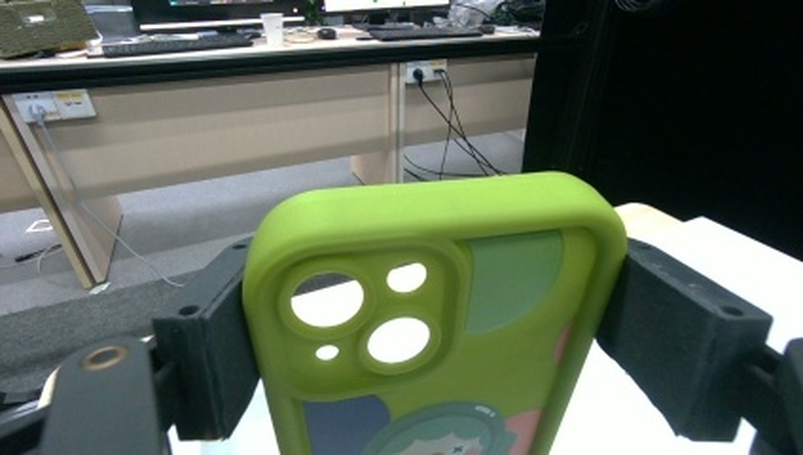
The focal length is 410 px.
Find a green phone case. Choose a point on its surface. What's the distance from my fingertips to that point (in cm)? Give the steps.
Where the fingertips would meet: pixel (435, 255), depth ≈ 11.4 cm
Green phone case: pixel (438, 374), depth ≈ 9.1 cm
Forward = object depth - fingertip depth = 9.1 - 11.4 = -2.3 cm
Right of the fingertips ≈ -0.1 cm
Down from the fingertips ≈ 2.5 cm
Distance = √(forward² + right² + down²) = √((-2.3)² + (-0.1)² + 2.5²) = 3.4 cm
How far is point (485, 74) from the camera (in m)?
1.75
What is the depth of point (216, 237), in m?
1.79
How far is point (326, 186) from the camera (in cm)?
220.8
